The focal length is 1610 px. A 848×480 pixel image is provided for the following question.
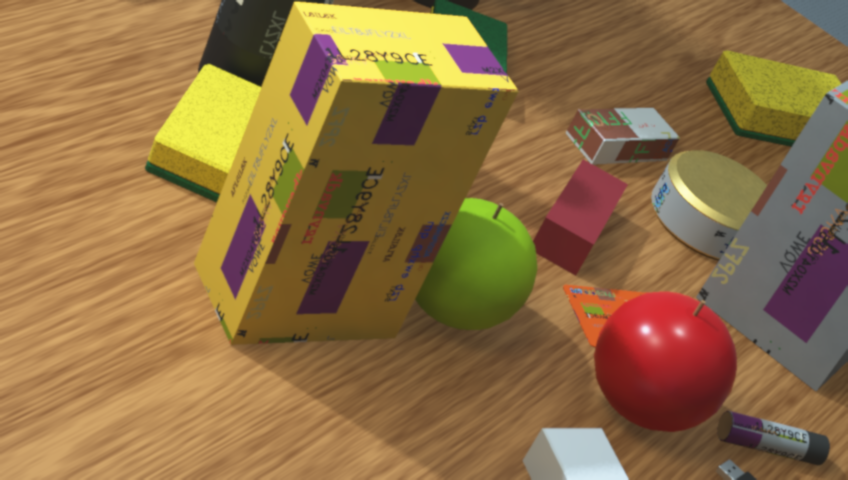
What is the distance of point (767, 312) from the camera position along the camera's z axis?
1016mm

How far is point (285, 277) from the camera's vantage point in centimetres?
82.5

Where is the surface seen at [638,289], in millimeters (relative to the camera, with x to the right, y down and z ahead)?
(137, 32, 1027)

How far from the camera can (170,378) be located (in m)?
0.810

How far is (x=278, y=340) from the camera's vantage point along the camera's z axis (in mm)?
858

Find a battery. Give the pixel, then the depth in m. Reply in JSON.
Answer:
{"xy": [773, 438], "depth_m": 0.935}

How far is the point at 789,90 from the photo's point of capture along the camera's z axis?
125.6 centimetres

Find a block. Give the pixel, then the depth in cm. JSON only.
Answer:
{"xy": [578, 217], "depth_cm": 101.4}

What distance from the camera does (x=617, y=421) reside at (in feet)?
3.010

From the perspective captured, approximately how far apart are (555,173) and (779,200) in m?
0.170

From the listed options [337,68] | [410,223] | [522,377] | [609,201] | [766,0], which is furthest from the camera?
[766,0]

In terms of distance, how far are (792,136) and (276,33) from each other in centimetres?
46.2

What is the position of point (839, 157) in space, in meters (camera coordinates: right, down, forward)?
(0.247, -0.049, 0.956)

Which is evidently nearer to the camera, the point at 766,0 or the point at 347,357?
the point at 347,357

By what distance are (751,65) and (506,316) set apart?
456mm

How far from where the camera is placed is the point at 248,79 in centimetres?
100.4

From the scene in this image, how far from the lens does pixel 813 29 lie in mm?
1450

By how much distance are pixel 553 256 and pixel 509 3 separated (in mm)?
320

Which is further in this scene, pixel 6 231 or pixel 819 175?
pixel 819 175
